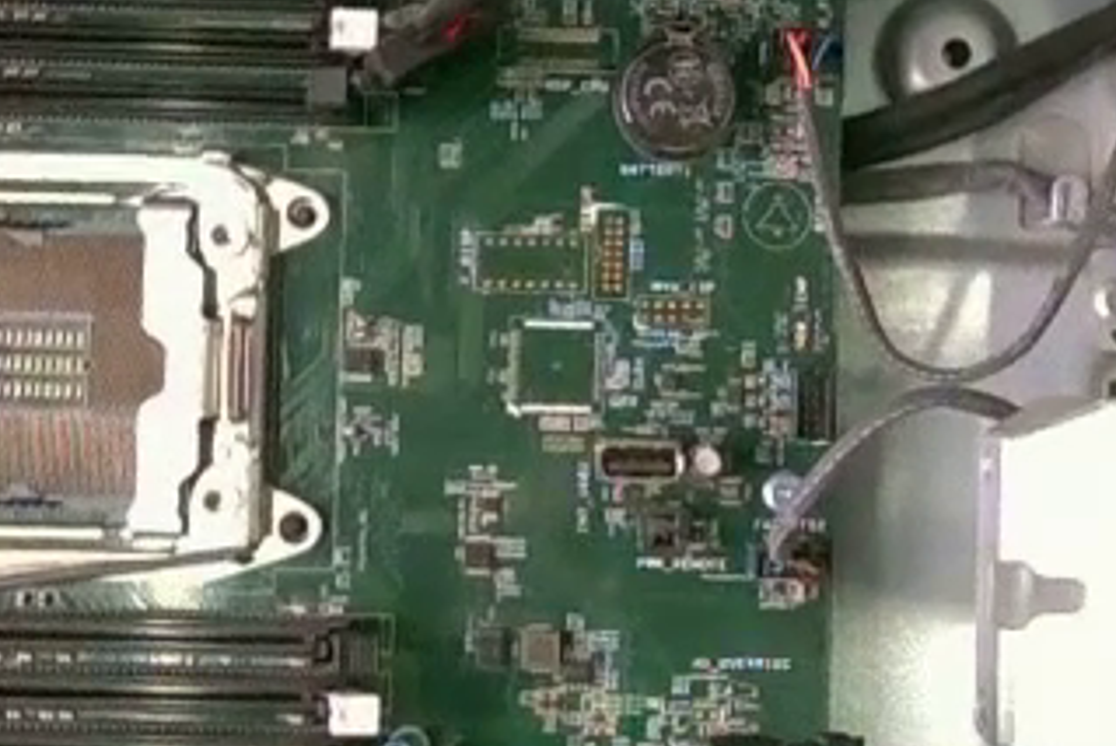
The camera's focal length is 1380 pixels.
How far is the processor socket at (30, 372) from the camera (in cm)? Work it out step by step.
Physical size ≈ 7.5 cm
Edge pixels: (24, 573), (38, 157)
Size in the image = sqrt((38 - 24)^2 + (573 - 157)^2) = 416 px
Depth = focal length * physical size / size in the image = 1380 * 7.5 / 416 = 24.9 cm
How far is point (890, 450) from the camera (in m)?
0.26
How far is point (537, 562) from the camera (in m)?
0.25
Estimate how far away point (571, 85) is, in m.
0.25
